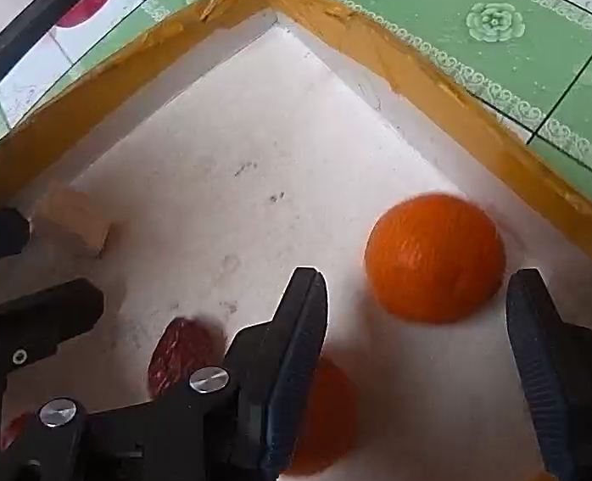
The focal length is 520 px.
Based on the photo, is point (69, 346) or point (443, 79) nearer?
point (443, 79)

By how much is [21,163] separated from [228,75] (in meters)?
0.091

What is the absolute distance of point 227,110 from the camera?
19.1 centimetres

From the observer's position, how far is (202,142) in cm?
18.9

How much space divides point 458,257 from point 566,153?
63mm

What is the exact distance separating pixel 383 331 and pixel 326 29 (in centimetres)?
9.6

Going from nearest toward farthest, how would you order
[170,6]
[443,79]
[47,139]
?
[443,79] < [47,139] < [170,6]

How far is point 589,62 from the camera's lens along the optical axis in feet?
0.513

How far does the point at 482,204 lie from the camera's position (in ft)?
0.464

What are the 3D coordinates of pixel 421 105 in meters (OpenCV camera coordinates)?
(0.034, -0.037, 0.136)

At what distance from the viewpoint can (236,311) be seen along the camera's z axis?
6.37 inches

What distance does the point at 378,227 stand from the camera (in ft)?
0.434

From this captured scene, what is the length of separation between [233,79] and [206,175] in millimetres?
41

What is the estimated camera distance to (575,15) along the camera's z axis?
16.4cm

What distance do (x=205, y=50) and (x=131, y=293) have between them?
9.5 centimetres

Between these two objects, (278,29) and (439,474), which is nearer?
(439,474)

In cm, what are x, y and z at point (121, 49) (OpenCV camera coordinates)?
(-6.7, -6.6, 17.6)

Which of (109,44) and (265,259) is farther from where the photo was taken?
(109,44)

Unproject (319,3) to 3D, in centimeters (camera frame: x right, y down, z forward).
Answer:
(0.5, -7.4, 15.3)

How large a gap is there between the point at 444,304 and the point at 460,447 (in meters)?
0.041

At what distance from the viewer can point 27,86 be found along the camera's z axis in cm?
24.2

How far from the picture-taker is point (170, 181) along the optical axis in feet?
0.613

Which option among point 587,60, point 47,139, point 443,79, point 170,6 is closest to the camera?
point 443,79
